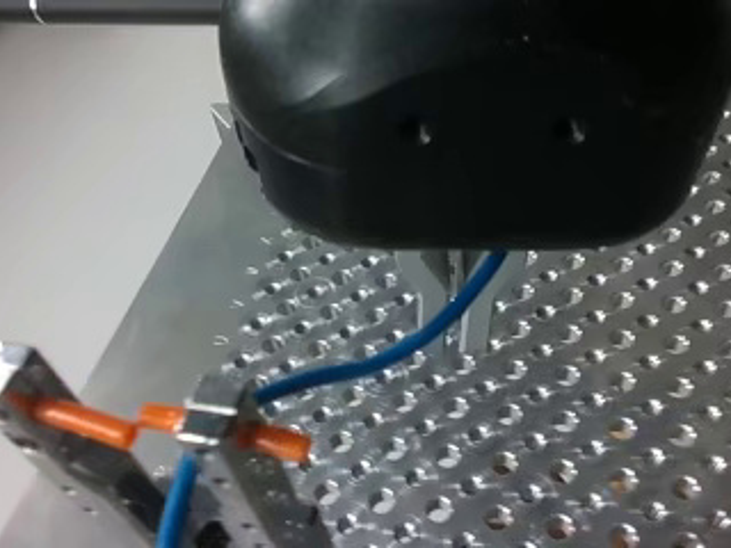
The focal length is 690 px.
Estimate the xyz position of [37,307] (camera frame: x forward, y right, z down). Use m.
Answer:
(1.331, -0.610, 0.062)

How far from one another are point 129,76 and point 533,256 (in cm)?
172.3

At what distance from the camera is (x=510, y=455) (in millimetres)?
244

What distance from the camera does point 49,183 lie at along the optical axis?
1.573 metres

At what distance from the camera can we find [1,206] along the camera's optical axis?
154.1 centimetres

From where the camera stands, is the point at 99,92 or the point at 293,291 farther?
the point at 99,92

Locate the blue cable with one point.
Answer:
(366, 366)

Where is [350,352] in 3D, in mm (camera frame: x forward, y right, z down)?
(283, -6, 32)

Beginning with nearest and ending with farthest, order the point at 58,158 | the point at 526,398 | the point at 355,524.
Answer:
the point at 355,524, the point at 526,398, the point at 58,158

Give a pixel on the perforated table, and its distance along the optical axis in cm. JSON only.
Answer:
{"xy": [652, 434], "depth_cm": 24.2}

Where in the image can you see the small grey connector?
[213,412]

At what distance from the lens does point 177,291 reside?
32.2 centimetres

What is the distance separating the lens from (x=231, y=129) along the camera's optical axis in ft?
1.314

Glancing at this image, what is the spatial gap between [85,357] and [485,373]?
1116 mm

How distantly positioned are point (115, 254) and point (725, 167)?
4.153ft

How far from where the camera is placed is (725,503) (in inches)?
8.76

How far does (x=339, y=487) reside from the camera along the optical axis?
0.246m

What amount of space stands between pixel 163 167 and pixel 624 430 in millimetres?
1448

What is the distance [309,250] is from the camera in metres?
0.327

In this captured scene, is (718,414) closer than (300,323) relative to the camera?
Yes
